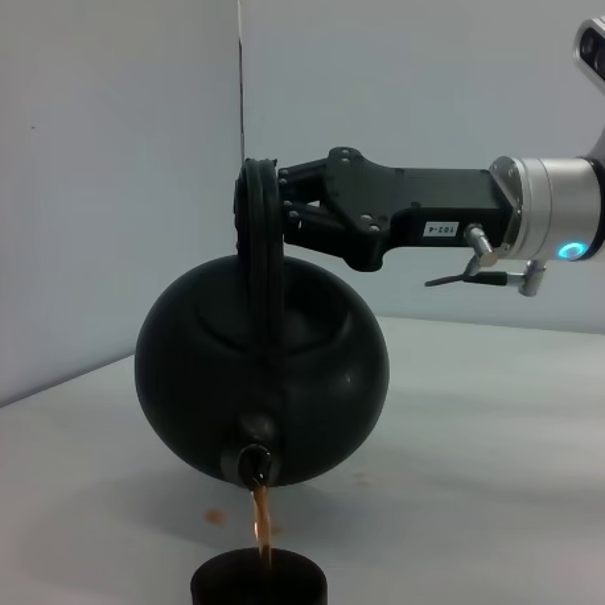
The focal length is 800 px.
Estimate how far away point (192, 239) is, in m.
0.848
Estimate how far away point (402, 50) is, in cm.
82.3
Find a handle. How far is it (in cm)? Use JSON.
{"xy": [255, 229], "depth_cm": 34.0}
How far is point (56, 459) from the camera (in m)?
0.518
